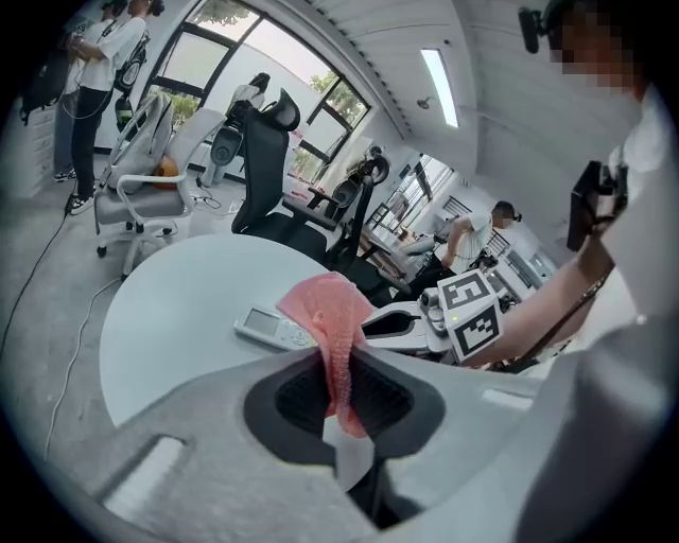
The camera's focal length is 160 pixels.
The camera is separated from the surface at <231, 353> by 16.6 cm.
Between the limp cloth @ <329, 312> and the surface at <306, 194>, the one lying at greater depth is the surface at <306, 194>.
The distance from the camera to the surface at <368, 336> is 20.5 cm.
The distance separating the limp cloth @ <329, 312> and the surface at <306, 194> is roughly 325.4 cm.
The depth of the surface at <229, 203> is 169.3 cm.
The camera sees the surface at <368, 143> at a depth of 252.5 cm.
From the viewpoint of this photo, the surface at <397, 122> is 269.9 cm away.
